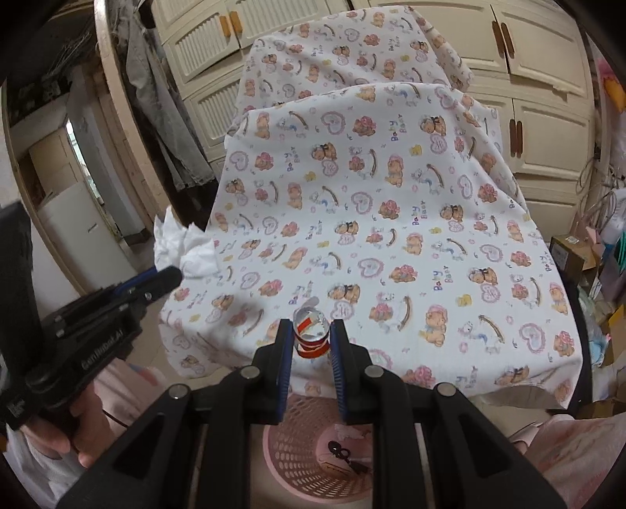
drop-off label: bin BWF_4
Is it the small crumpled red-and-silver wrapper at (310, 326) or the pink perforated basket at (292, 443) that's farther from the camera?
pink perforated basket

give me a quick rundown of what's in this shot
A black two-jaw gripper holds a small shiny red and silver item above a pink basket, in front of a surface covered with a bear-print cloth with a crumpled white tissue or bag on it.

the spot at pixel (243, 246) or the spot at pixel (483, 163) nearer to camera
spot at pixel (483, 163)

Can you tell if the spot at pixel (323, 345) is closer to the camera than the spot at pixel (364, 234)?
Yes.

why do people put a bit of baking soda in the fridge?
It helps absorb unwanted smells.

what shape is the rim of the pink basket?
Round

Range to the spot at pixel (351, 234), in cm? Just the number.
35.2

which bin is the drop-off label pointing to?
The drop-off label says bin BWF_4.

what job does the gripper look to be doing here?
It looks like it's dropping small bits of rubbish into a basket.

